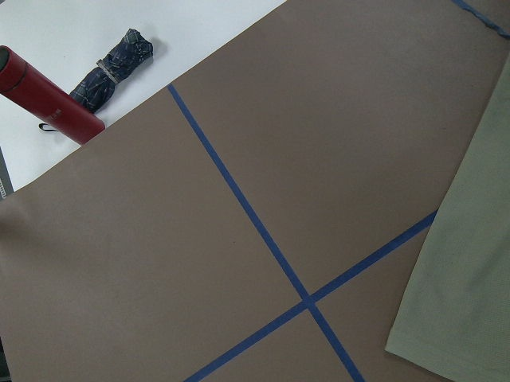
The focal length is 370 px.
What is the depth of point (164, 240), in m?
0.51
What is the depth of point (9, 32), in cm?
94.1
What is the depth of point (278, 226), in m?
0.47
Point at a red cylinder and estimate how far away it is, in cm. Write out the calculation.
Position in the image: (24, 85)
Opposite edges: (32, 113), (54, 84)
Apparent size = √((54 − 32)² + (113 − 84)²) = 36 px
Real size ≈ 6.3 cm
Depth = focal length × real size ÷ apparent size = 370 × 6.3 ÷ 36 = 64.8 cm
